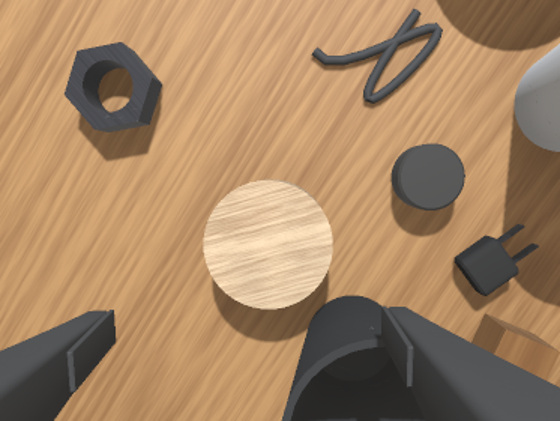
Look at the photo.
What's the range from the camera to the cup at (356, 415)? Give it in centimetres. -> 25.0
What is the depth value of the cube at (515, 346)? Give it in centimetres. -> 25.3
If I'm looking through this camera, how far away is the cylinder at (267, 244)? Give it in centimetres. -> 25.0
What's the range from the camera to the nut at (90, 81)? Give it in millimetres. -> 268
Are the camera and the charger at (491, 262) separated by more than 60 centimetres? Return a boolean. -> False
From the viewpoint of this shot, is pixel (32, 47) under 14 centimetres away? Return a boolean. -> False
